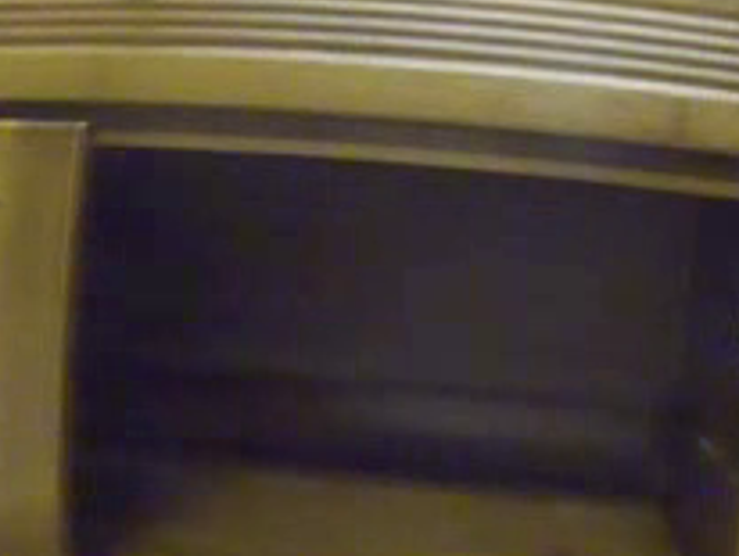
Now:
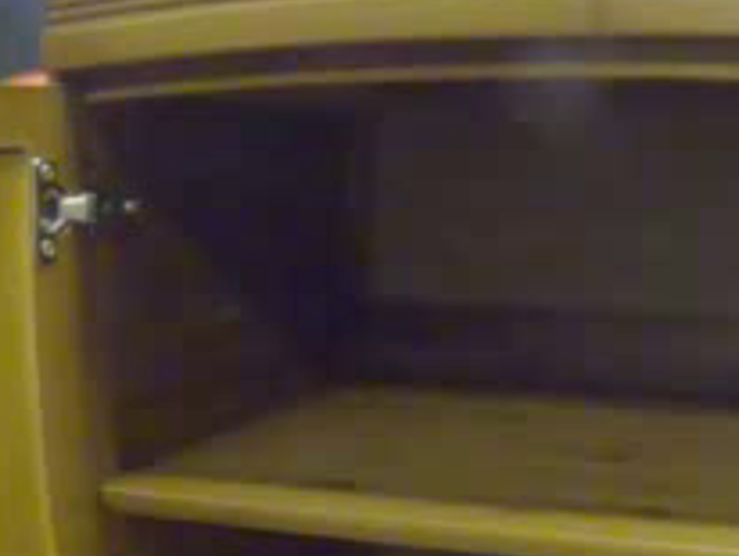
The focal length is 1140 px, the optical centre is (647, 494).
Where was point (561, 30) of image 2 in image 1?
[65, 96]
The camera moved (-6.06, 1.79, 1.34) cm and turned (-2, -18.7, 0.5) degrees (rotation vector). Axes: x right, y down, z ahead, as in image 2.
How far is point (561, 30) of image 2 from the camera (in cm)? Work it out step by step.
In image 1: (65, 96)
Lens distortion: too large to triangulate
Estimated depth ≈ 39.6 cm
